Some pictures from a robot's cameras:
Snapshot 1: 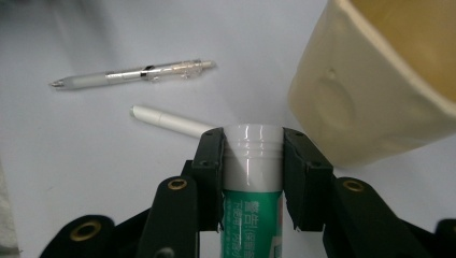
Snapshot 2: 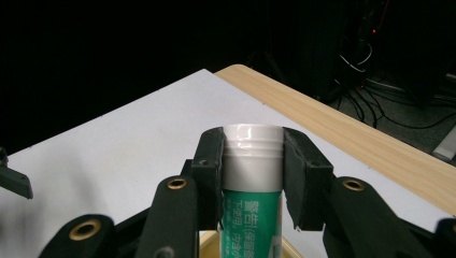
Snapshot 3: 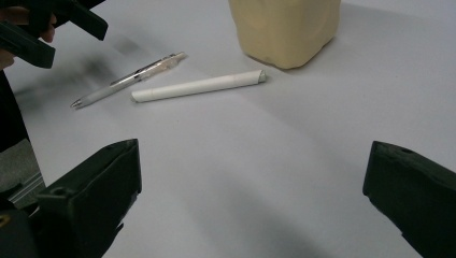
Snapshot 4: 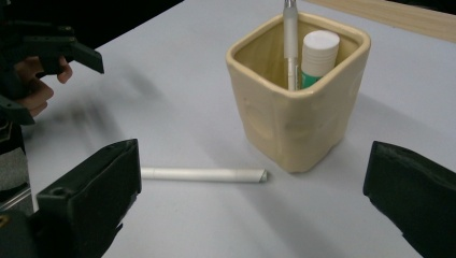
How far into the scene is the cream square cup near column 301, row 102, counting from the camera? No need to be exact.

139 millimeters

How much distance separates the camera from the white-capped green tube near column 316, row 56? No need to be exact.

171 millimeters

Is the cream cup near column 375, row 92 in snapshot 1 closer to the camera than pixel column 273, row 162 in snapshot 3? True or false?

true

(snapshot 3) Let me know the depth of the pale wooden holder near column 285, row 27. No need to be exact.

184 millimeters

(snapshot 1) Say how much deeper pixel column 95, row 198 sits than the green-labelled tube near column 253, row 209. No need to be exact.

112 millimeters

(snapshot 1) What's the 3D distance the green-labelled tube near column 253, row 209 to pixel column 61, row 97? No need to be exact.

224 millimeters

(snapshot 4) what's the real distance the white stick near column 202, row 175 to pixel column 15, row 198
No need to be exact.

1496 millimeters

